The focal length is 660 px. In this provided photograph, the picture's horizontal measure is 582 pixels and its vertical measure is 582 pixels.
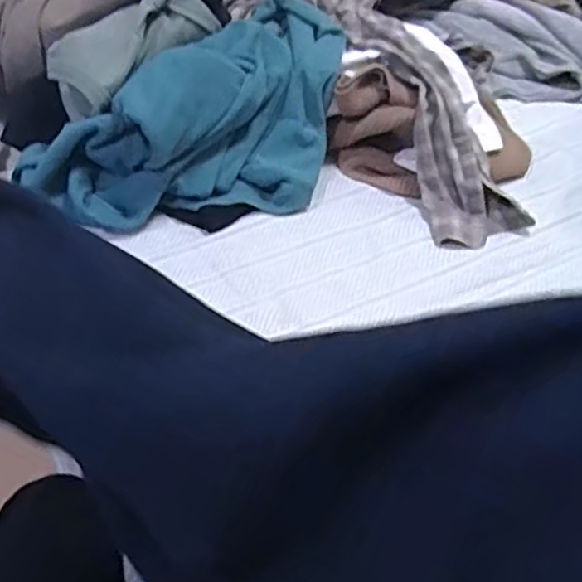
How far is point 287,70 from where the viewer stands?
2.751 ft

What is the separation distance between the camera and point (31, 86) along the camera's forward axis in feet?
2.777

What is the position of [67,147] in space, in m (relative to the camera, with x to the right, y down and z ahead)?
(-0.264, -0.169, 0.766)

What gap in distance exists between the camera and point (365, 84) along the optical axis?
83.9 centimetres

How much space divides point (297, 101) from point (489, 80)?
356 millimetres

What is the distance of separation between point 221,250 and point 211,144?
0.420ft

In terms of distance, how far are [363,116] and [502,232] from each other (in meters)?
0.228

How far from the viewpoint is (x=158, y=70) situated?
2.468 ft

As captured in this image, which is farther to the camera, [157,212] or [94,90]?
[157,212]

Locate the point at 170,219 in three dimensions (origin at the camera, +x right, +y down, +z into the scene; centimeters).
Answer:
(-15.4, -9.1, 83.1)

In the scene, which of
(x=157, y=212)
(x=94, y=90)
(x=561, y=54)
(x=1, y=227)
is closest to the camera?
(x=1, y=227)

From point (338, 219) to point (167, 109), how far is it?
0.256m

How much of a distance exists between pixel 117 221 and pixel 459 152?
426 millimetres

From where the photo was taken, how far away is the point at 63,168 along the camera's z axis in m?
0.779

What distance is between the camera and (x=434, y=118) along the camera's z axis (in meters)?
0.819

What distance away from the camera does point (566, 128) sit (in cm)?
100.0

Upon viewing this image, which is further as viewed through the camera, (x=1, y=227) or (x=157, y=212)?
(x=157, y=212)

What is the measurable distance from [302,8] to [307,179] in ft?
0.823

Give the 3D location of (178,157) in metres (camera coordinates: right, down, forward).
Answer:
(-0.133, -0.157, 0.771)

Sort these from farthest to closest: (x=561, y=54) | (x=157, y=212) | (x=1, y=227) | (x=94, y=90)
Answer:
(x=561, y=54) → (x=157, y=212) → (x=94, y=90) → (x=1, y=227)

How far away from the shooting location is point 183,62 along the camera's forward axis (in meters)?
0.748

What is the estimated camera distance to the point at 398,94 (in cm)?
83.9
